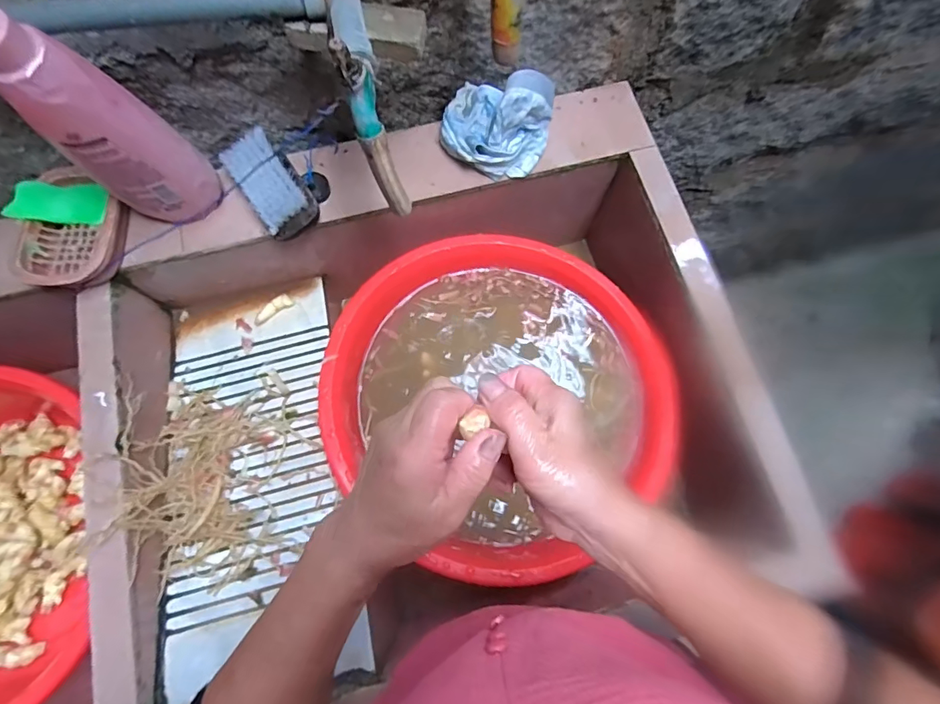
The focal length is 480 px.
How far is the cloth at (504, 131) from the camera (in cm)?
52.5
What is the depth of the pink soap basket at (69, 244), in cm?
51.2
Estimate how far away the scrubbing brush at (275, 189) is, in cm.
51.3
